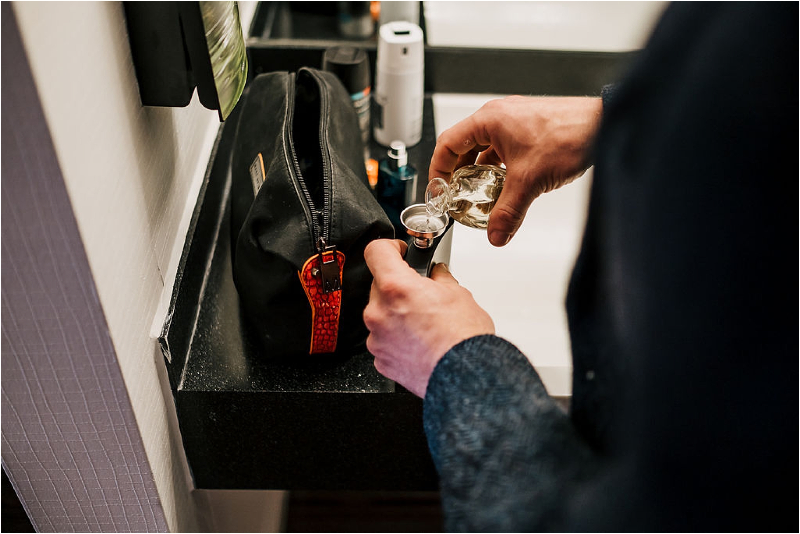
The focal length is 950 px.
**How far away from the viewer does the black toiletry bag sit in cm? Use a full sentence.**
From where the picture was taken, the black toiletry bag is about 69.5 cm away.

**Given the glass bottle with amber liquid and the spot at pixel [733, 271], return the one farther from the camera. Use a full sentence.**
Checking the glass bottle with amber liquid against the spot at pixel [733, 271], the farther from the camera turns out to be the glass bottle with amber liquid.

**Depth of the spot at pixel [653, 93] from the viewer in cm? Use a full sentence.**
The spot at pixel [653, 93] has a depth from the camera of 46.0 cm.

